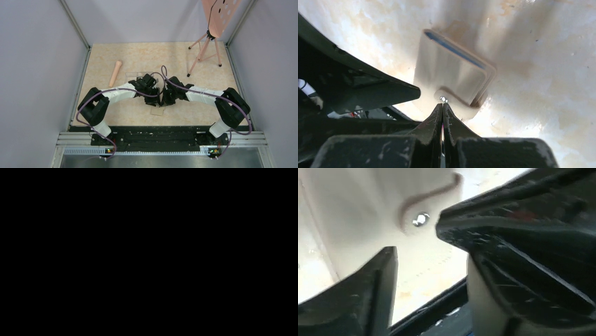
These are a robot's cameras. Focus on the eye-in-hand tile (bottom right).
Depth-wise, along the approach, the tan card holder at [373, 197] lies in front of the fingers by 0.023 m.
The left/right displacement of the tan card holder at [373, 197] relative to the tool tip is 0.028 m to the left.
